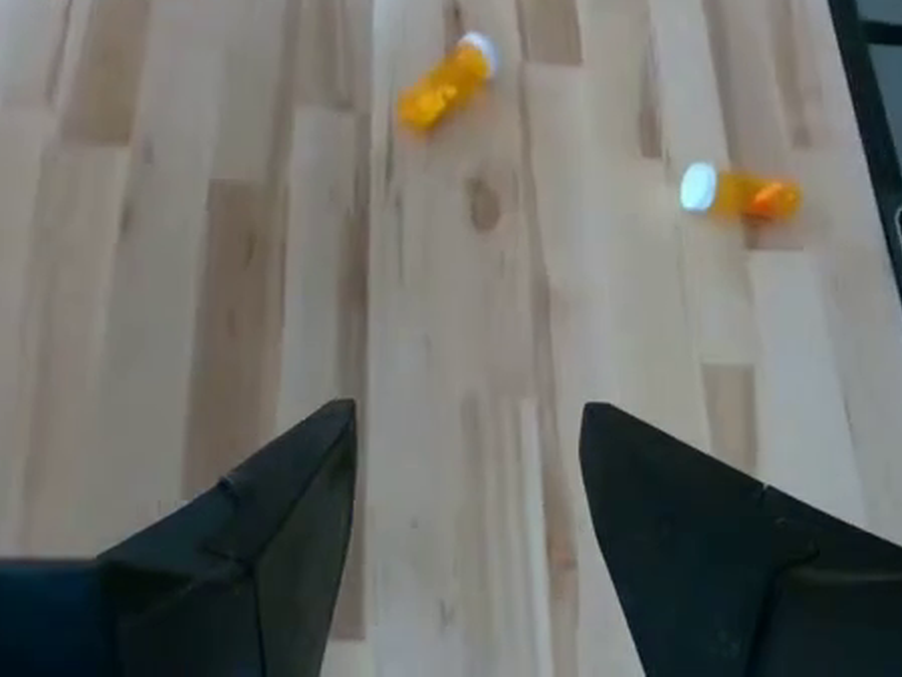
In this image, would the white cap at column 702, row 173 be right or left of the yellowish bottle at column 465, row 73?
Options: right | left
-> right
To avoid the yellowish bottle, does the gripper need to move down or up in the image?
Options: down | up
-> down
